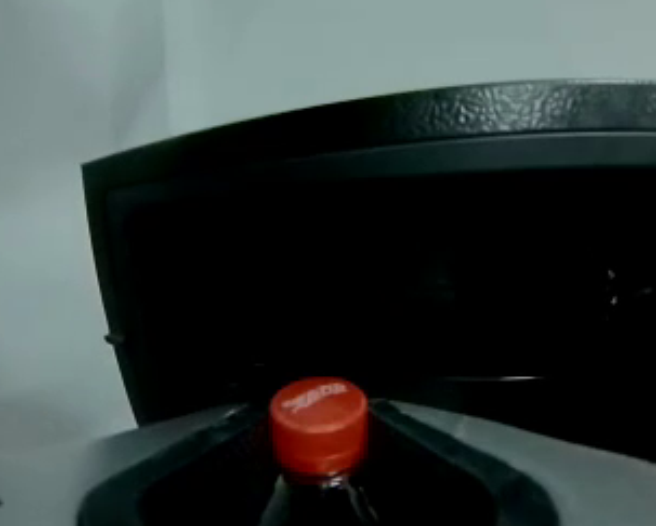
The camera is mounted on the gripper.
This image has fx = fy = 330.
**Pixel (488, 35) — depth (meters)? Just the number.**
0.350

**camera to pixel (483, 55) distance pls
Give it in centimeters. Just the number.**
35.8

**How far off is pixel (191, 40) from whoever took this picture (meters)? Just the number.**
0.458

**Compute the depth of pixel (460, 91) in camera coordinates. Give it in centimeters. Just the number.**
11.4

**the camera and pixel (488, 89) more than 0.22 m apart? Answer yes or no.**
No.

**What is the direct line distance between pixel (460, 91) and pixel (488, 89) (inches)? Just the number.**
0.4

